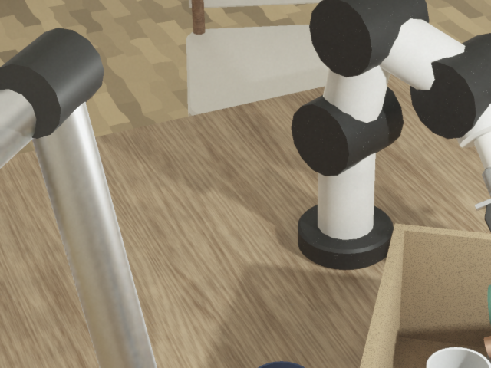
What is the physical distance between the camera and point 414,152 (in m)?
2.028

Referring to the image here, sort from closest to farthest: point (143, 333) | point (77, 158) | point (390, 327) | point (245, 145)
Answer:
point (77, 158), point (143, 333), point (390, 327), point (245, 145)

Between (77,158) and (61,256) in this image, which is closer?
(77,158)

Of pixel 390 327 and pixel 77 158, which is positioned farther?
pixel 390 327

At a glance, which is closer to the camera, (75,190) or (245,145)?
(75,190)

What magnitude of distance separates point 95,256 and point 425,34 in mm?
664

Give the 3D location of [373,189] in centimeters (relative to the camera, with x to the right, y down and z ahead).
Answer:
(17.8, 0.8, 174.5)

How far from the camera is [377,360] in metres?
1.362

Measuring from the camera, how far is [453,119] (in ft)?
5.193

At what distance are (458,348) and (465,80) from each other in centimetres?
33.2

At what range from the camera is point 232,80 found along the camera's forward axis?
265.8 centimetres

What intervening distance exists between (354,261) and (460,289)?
21.8 cm

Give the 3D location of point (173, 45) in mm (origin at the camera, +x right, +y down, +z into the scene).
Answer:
(-224, -428, 3866)

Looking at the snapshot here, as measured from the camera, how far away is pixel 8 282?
1753mm

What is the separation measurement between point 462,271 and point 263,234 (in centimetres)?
37.9

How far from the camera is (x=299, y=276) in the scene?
1.748 m

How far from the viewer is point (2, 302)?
1.715 m

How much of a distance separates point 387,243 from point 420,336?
18.8cm

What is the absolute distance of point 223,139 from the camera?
2079 mm

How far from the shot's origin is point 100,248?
3.517 feet

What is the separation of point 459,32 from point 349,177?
7.533 ft

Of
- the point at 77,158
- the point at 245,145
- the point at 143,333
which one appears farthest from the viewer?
the point at 245,145

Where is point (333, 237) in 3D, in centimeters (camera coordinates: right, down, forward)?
(12.4, 7.5, 176.4)
